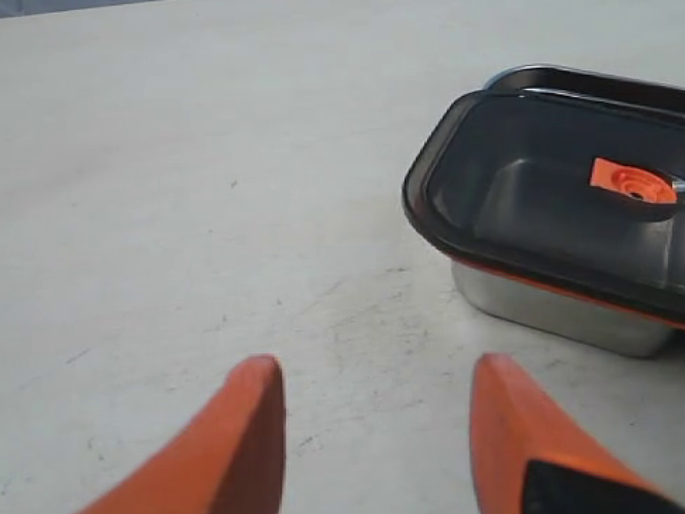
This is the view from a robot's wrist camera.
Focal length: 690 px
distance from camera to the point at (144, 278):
390 mm
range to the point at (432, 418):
329 mm
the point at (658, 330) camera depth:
324 mm
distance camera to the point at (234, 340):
361 mm
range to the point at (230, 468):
84 mm
